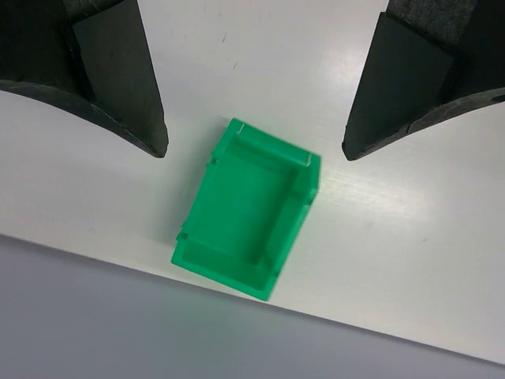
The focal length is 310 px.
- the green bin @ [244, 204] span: 0.183 m.
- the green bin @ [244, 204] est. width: 0.121 m.
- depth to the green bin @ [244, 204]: 0.417 m.
